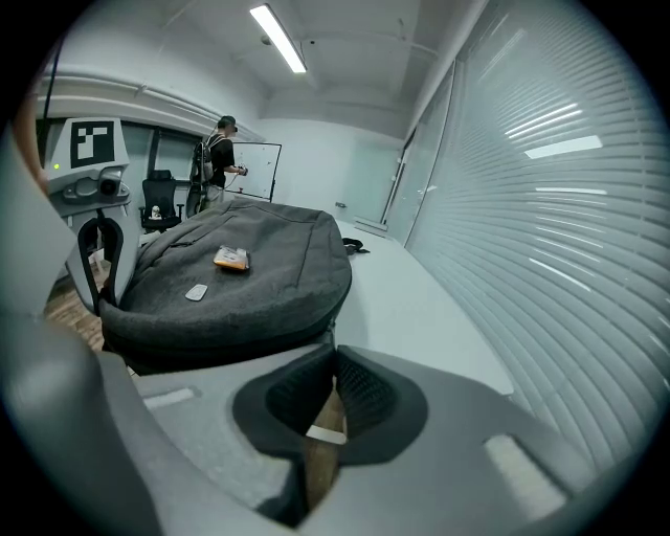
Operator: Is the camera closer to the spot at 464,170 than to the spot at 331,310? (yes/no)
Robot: No.
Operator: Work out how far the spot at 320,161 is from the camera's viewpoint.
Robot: 2.664 metres.
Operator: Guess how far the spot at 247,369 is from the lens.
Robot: 0.062 metres.
